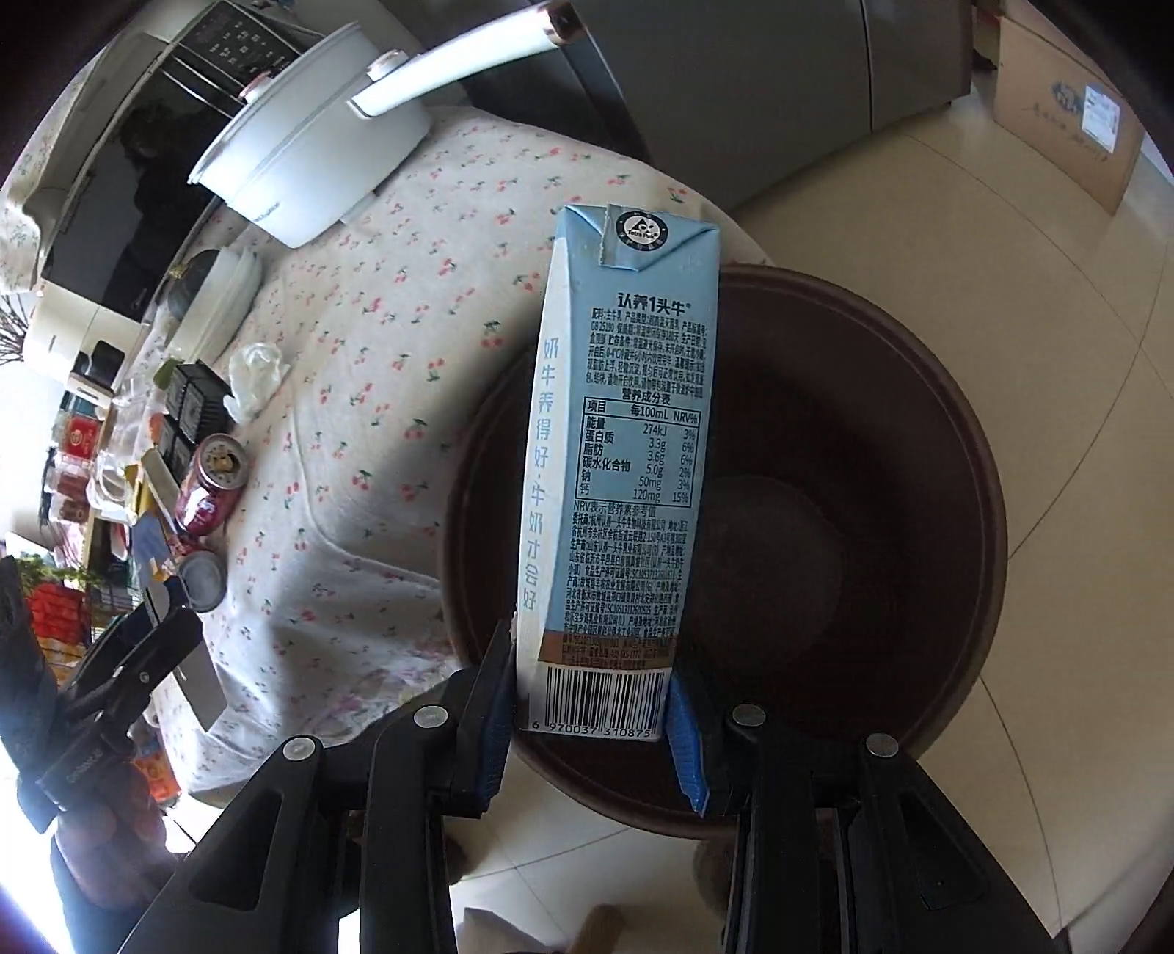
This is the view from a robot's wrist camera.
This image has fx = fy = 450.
3D dist the dark brown round bin located at (844, 514) to the light-blue milk carton located at (624, 456):
31.7 cm
the dark brown round bin range from camera:
32.9 cm
the light-blue milk carton real width:
3.6 cm
